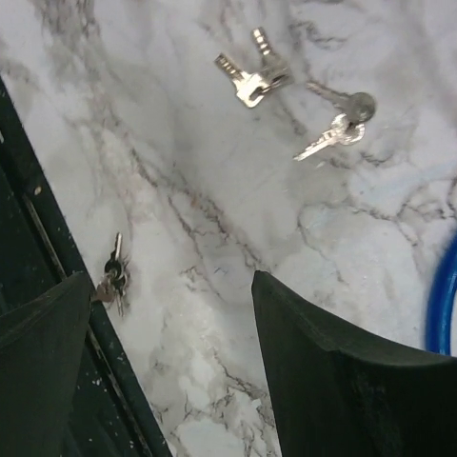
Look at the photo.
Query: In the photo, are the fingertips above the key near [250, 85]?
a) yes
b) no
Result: b) no
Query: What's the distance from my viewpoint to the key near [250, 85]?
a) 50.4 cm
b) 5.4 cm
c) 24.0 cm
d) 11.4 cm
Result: c) 24.0 cm
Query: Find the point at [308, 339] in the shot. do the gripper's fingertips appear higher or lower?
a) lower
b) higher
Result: b) higher
